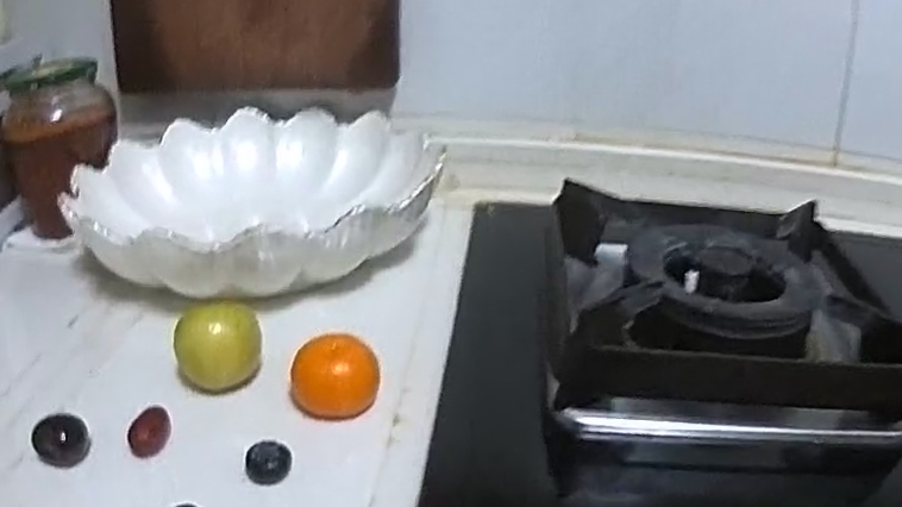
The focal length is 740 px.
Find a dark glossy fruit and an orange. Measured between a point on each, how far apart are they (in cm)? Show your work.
Dark glossy fruit: at (63, 439), depth ≈ 33.0 cm
Orange: at (334, 369), depth ≈ 35.7 cm
Gap across the image ≈ 13.8 cm
Depth gap = 35.7 - 33.0 = 2.7 cm
Total distance = √(gap across the image² + depth gap²) = √(13.8² + 2.7²) = 14.1 cm
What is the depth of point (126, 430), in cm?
36.5
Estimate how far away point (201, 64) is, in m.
0.603
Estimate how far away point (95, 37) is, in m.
0.630
